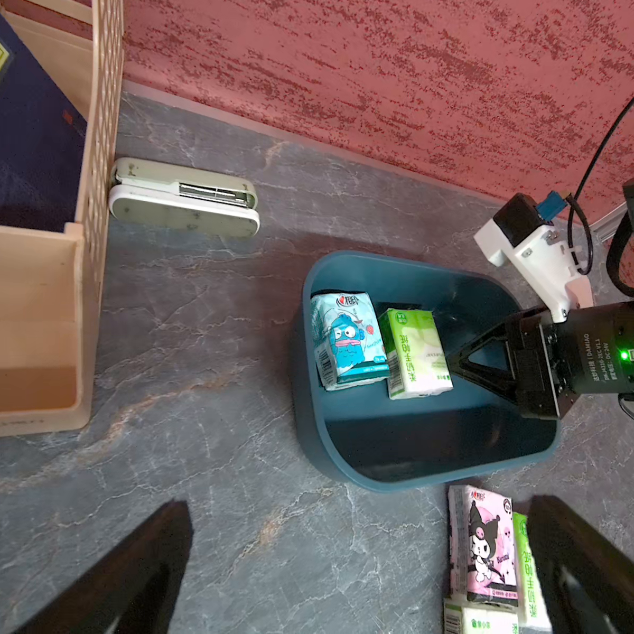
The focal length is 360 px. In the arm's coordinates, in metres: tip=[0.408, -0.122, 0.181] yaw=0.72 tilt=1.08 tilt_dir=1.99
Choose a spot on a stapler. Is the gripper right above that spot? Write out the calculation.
Stapler: pixel (184, 197)
Spot straight below the gripper: (229, 530)
Error right in the image: about -0.077 m
Error up in the image: about 0.203 m
Image right, in the arm's axes = (cos(yaw), sin(yaw)) = (cos(0.72), sin(0.72)) = (0.752, 0.659)
Image up, in the arm's axes = (-sin(yaw), cos(yaw)) = (-0.659, 0.752)
Move = error right * image right + error up * image up = -0.077 * (0.752, 0.659) + 0.203 * (-0.659, 0.752) = (-0.192, 0.102) m
Goal = tip + move = (0.408, -0.122) + (-0.192, 0.102) = (0.216, -0.020) m
Distance to move = sqrt((-0.192)^2 + 0.102^2) = 0.217 m
Lined up (within 0.02 m)? 0.217 >= 0.02, so no
